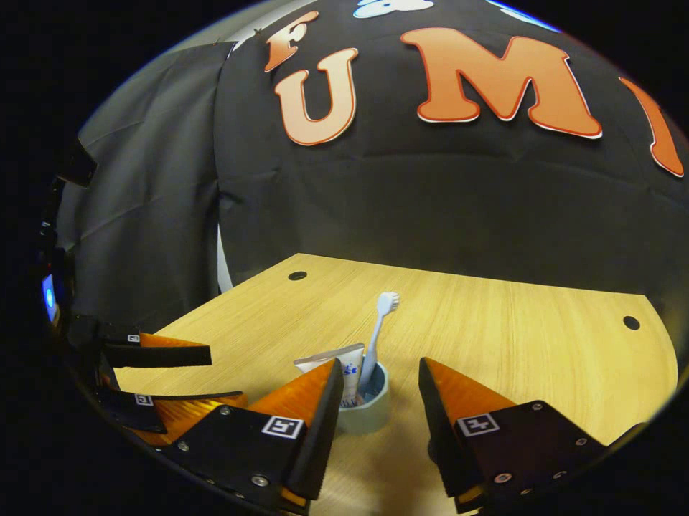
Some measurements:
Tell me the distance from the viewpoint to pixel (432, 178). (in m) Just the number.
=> 0.468
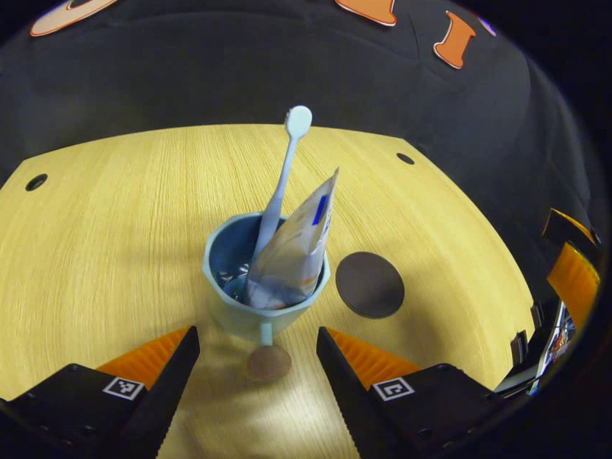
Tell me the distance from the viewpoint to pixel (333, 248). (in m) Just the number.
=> 0.312
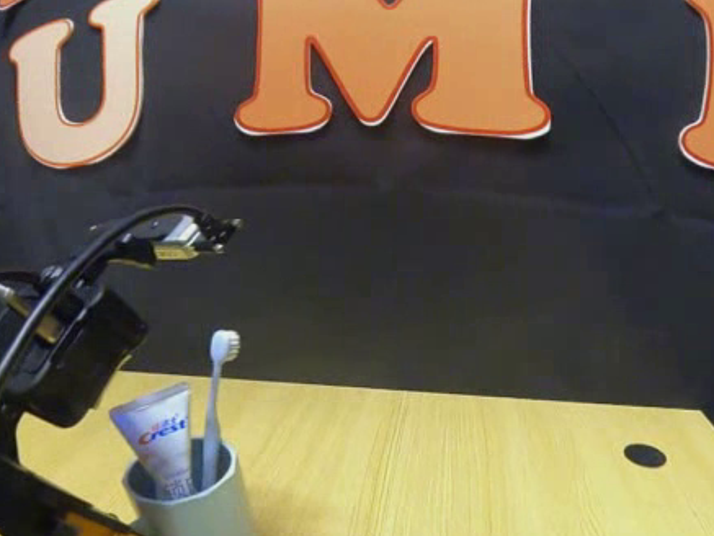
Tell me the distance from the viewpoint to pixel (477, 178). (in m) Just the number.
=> 0.638
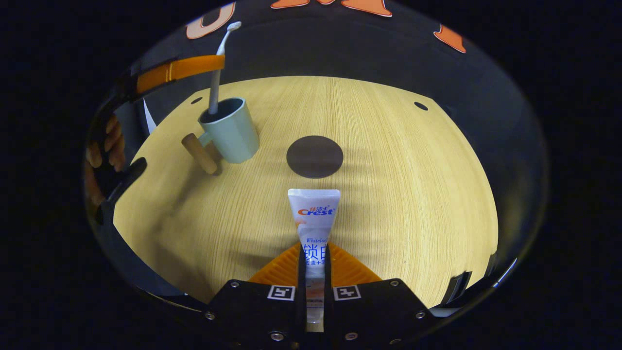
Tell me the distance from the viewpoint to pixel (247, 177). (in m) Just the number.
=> 0.224
